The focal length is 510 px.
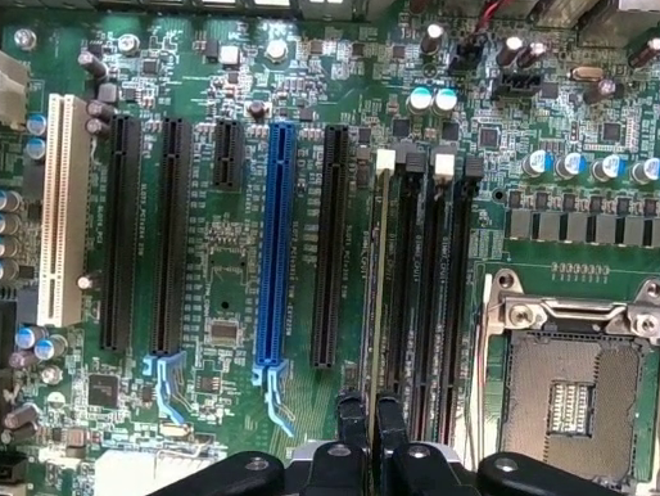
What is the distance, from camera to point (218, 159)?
0.188 metres

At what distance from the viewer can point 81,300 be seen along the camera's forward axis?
197 mm

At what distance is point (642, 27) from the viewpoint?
176 mm

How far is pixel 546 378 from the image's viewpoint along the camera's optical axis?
0.622 feet

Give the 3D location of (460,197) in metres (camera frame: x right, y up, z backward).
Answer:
(0.048, 0.019, -0.187)

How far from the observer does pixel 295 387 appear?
0.641 feet

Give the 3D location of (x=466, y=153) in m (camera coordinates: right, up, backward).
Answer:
(0.052, 0.036, -0.194)

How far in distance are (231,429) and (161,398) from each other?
32mm

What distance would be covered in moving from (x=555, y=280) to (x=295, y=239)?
0.329ft

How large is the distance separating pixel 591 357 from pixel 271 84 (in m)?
0.161

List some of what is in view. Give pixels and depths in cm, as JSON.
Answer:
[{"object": "motherboard", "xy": [225, 276], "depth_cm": 19.7}]

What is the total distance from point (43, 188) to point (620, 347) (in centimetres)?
23.0

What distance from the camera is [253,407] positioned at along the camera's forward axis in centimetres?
19.5

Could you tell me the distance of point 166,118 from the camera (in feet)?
0.620

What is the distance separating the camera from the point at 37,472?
0.651 feet
